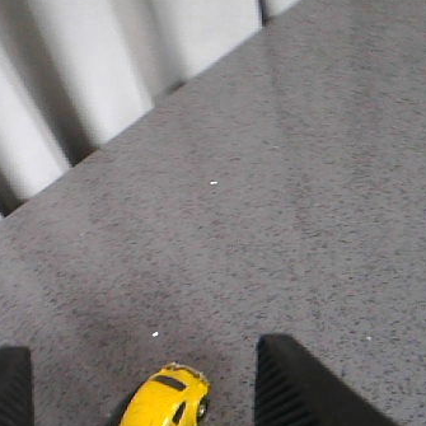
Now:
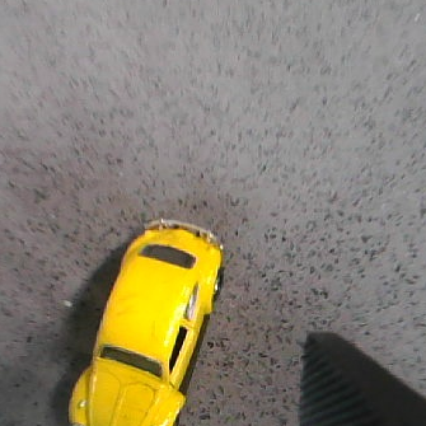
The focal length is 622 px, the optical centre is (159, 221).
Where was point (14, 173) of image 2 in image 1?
[89, 328]
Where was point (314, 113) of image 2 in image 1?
[282, 304]
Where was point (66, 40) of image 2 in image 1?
[135, 247]
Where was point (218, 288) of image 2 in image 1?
[203, 412]
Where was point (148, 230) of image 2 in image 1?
[163, 369]
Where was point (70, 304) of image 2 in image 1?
[110, 415]
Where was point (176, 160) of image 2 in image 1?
[190, 328]
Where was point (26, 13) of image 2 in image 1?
[114, 229]
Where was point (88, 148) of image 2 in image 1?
[137, 315]
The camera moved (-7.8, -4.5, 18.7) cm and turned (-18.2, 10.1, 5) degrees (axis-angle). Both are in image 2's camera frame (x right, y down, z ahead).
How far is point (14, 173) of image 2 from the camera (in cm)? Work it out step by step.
In image 1: (89, 328)
Lens distortion: small
Without the rotation = (89, 328) rotated by (18.2, -10.1, -5) degrees = (-24, 140)
Shift in x = -24 − 14 = -38 px
Pixels from centre = -24 − 159 = -183 px
Depth = (focal length × move right − pixels from centre × move ahead) ÷ shift = (622 × (-7.8) − (-183) × 18.7) ÷ (-38) = (-4851.6 − (-3422.1)) ÷ (-38) = -1429.5 ÷ (-38) = 37.6 cm
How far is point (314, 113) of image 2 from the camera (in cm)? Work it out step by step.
In image 1: (282, 304)
Lens distortion: small
Without the rotation = (282, 304) rotated by (18.2, -10.1, -5) degrees = (169, 98)
Shift in x = 169 − 314 = -145 px
Pixels from centre = 169 − 159 = 10 px
Depth = (focal length × move right − pixels from centre × move ahead) ÷ shift = (622 × (-7.8) − 10 × 18.7) ÷ (-145) = (-4851.6 − 187) ÷ (-145) = -5038.6 ÷ (-145) = 34.7 cm
